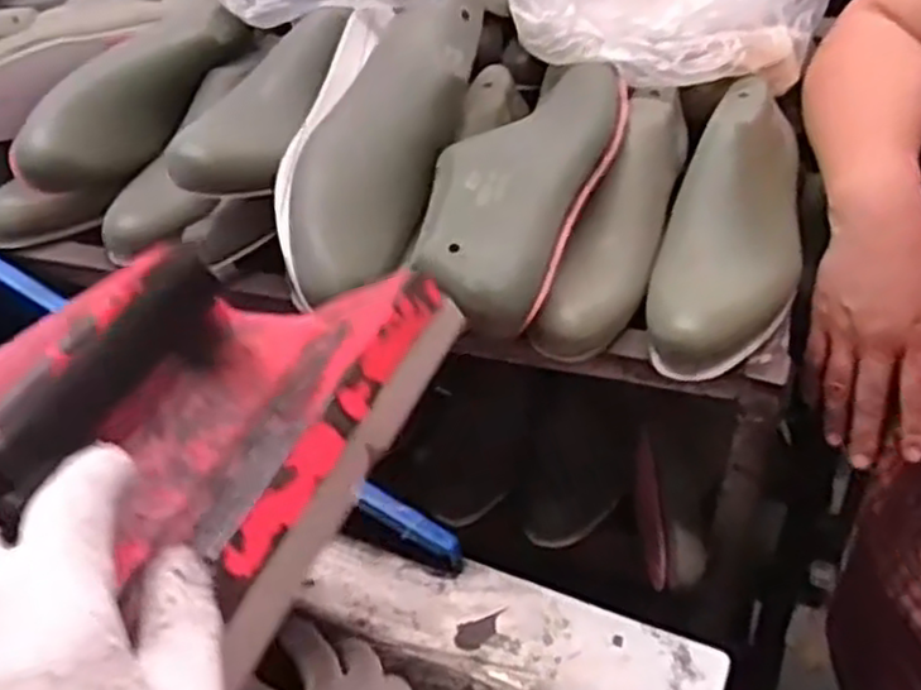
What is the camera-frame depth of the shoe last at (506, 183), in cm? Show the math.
Edges: (608, 64), (476, 329)
Actual size across the view ≈ 21.1 cm
Apparent size = √((608 − 476)² + (329 − 64)²) = 296 px
Focal length ≈ 920 px
Depth = focal length × actual size / apparent size = 920 × 21.1 / 296 = 65.6 cm
